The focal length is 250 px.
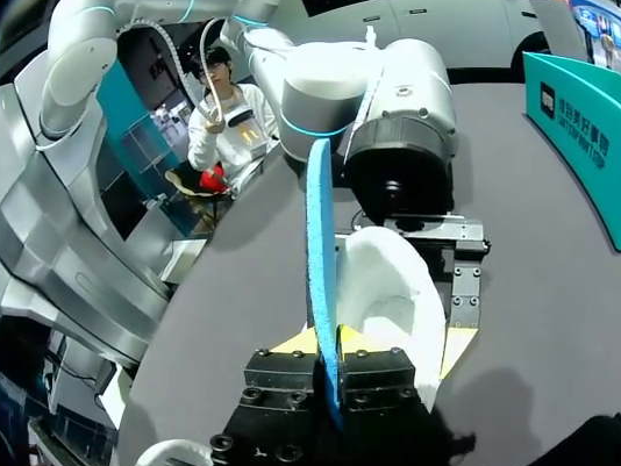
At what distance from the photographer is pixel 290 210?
0.383 metres

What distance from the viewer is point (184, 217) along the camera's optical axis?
219.6cm

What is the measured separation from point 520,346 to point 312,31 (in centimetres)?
262.5

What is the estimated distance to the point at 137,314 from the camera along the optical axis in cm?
51.6

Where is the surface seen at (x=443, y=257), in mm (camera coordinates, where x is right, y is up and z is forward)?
(131, -24, 217)

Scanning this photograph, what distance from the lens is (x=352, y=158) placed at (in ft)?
0.451

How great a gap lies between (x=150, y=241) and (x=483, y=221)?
1163 millimetres

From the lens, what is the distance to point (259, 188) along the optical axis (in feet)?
1.595

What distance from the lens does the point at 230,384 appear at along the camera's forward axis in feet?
0.697

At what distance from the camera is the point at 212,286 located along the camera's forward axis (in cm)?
33.4

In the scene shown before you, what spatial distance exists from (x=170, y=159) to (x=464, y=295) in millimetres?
2314

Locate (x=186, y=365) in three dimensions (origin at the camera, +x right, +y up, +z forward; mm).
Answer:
(-160, -164, 250)

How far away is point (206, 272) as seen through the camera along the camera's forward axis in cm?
36.5

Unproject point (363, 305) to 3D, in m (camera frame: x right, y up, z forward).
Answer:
(0.038, -0.052, 0.169)

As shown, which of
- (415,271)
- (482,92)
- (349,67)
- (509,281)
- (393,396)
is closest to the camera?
(393,396)

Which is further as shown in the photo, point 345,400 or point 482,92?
point 482,92

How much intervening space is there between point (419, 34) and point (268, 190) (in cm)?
221.0

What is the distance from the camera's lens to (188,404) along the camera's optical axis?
207mm

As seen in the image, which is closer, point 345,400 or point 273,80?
point 345,400

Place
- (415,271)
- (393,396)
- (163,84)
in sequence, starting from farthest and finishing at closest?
(163,84) > (415,271) > (393,396)

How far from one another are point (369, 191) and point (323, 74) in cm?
16.4

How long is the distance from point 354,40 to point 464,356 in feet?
8.181

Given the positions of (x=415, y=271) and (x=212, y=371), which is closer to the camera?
(x=415, y=271)
